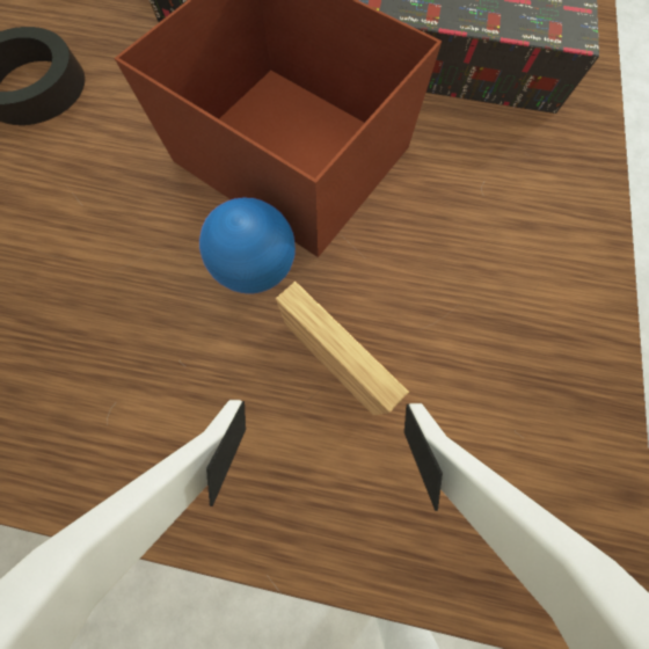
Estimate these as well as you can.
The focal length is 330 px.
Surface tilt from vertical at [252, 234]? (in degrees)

67

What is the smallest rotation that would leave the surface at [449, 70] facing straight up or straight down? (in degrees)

90

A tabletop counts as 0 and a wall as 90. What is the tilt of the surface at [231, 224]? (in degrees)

8

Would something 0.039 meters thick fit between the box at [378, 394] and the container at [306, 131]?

Yep.

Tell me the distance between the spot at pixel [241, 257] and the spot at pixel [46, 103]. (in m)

0.306

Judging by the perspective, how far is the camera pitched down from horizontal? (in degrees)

73

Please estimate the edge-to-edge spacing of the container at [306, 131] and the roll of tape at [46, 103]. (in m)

0.139

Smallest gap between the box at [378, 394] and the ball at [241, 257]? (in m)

0.022

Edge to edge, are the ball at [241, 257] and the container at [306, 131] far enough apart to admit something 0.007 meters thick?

Nope.

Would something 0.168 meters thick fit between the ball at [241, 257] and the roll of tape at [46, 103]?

Yep.

